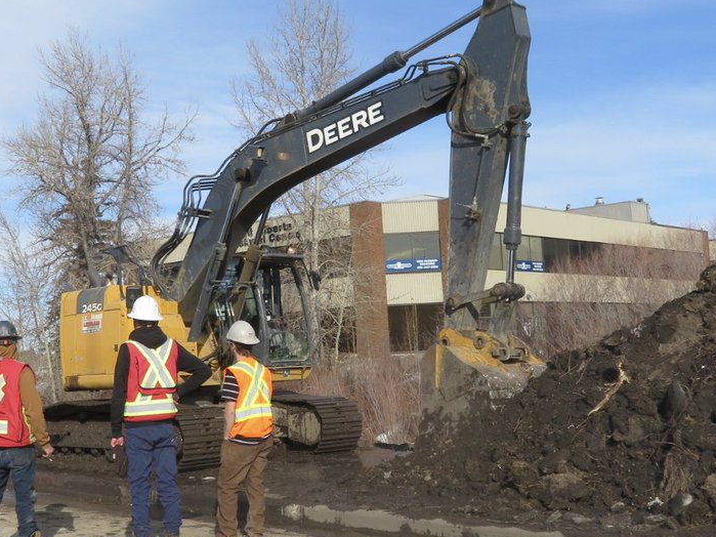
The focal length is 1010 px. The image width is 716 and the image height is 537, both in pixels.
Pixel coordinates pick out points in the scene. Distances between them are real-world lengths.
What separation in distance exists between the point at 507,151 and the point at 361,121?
1.81 m

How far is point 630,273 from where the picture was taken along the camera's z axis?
94.8 feet

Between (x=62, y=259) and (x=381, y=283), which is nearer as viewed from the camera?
(x=62, y=259)

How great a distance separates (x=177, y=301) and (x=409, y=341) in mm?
14526

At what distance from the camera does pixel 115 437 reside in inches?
282

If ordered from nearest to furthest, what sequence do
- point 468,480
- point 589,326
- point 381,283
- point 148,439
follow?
point 148,439 < point 468,480 < point 589,326 < point 381,283

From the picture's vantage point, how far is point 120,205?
28928 millimetres

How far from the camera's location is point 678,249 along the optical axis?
34403mm

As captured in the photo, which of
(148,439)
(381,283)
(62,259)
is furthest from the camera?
(381,283)

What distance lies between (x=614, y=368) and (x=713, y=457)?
5.66 feet

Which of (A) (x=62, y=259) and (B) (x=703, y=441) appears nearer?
(B) (x=703, y=441)

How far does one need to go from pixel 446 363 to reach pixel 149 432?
336 cm

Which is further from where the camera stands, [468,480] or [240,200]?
[240,200]

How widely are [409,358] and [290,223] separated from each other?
7800mm

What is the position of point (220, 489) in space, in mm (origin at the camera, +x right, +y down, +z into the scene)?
(-1055, 1696, 7756)

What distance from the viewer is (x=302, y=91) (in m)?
27.0

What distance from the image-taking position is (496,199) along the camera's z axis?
996 centimetres

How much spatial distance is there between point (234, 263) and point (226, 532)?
566cm

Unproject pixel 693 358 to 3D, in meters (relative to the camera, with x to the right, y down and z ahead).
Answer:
(2.93, 0.78, 9.18)

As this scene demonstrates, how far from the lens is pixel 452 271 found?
33.2ft

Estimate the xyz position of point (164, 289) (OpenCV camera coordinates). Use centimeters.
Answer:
(-261, 28, 1352)

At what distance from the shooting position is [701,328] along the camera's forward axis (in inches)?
378

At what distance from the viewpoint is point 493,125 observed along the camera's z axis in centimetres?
996
